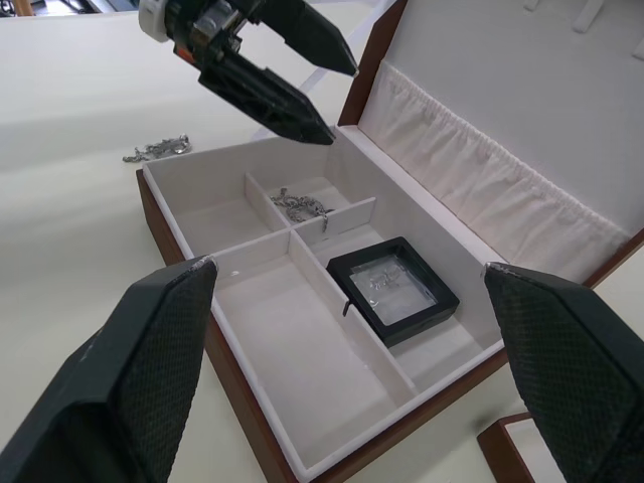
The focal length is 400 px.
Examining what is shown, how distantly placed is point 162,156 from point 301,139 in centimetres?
18.1

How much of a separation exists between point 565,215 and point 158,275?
0.235 metres

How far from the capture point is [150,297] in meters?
0.072

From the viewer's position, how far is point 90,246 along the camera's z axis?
0.935 ft

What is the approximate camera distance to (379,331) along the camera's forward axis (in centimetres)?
24.5

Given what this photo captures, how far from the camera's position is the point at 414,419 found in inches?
7.40

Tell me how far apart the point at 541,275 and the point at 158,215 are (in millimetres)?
227

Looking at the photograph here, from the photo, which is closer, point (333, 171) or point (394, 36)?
point (394, 36)

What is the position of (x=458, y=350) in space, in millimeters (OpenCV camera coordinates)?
(93, 74, 264)

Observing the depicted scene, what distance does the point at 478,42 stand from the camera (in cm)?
25.5

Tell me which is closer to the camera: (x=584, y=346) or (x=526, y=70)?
(x=584, y=346)

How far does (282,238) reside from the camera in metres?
0.283

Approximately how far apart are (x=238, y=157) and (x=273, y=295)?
11.3 cm

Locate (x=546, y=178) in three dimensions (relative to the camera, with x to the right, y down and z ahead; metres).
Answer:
(0.138, -0.038, 0.238)

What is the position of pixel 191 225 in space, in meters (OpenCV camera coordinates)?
(-0.100, -0.011, 0.305)

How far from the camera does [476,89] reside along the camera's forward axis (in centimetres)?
26.3

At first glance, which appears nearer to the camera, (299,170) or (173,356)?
(173,356)

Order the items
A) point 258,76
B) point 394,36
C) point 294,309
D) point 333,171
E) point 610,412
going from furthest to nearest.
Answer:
point 333,171, point 394,36, point 294,309, point 258,76, point 610,412

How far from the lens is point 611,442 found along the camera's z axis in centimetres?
6.1

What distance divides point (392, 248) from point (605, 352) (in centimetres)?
23.7

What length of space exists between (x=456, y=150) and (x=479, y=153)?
0.019 meters

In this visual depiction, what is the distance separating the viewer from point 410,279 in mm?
289

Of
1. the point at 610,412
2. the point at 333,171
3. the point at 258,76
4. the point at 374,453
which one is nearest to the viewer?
the point at 610,412
